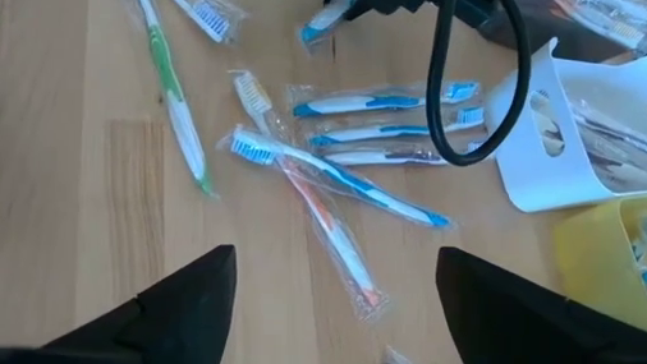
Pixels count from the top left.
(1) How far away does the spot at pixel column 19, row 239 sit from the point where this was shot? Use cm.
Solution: Around 21.2 centimetres
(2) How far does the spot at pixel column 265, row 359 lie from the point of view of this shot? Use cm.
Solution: Around 24.8 centimetres
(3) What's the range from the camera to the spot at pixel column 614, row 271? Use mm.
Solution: Around 344 millimetres
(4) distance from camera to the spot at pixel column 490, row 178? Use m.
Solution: Around 0.386 metres
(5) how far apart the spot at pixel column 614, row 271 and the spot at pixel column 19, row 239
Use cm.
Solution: Around 42.1 centimetres
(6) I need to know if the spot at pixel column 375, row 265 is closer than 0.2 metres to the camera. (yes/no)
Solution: No
